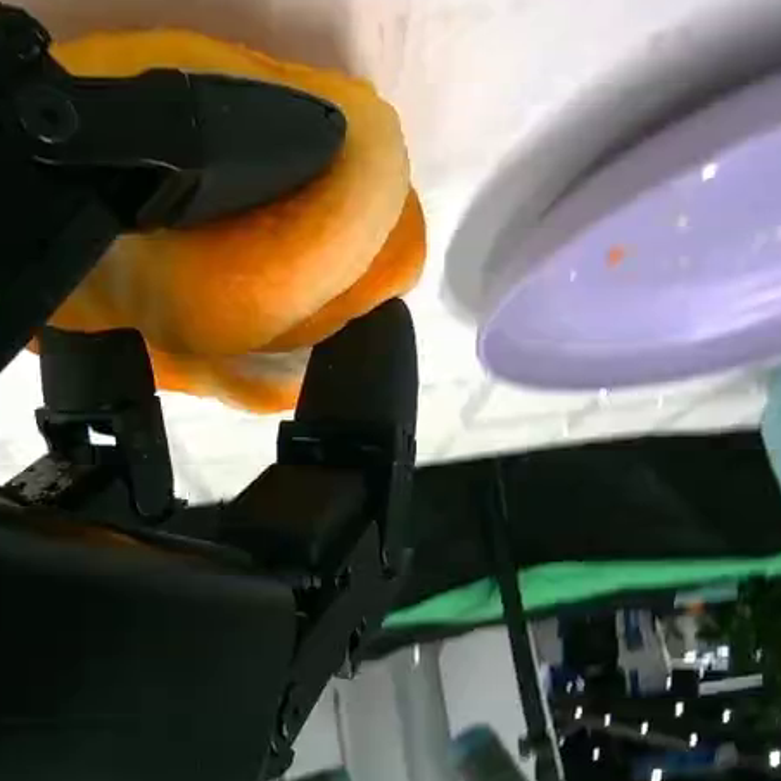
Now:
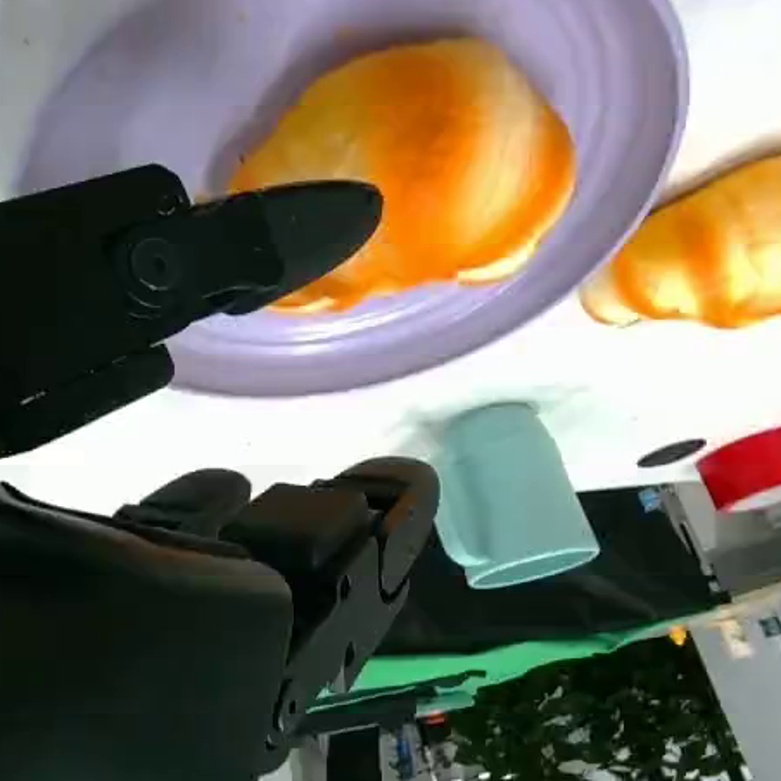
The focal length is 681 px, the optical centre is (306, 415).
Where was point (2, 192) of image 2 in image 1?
[453, 277]
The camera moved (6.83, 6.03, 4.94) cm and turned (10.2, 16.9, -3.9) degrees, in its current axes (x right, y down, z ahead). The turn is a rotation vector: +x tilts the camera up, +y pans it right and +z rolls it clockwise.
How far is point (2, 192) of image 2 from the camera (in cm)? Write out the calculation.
Match in image 1: (453, 277)
Lens distortion: small
Corrected for the turn = (453, 277) rotated by (-10.2, -16.9, 3.9) degrees = (253, 405)
Shift in x = 253 - 2 = 251 px
Pixels from centre = 253 - 306 = -53 px
Depth = (focal length * move right - pixels from centre * move ahead) / shift = (681 * 6.83 - (-53) * 4.94) / 251 = (4651.23 - (-261.82)) / 251 = 4913.05 / 251 = 19.6 cm
